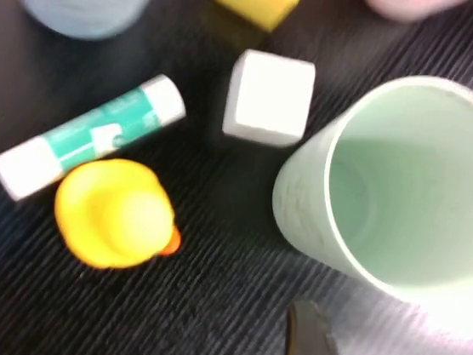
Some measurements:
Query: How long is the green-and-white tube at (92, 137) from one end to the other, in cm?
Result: About 8.6 cm
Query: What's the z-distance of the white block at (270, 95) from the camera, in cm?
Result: About 23.0 cm
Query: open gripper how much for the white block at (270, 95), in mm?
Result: About 37 mm
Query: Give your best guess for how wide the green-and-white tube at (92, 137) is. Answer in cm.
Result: About 2.0 cm
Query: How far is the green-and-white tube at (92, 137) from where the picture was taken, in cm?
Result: About 22.6 cm
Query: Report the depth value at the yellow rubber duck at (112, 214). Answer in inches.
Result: About 8.0 in
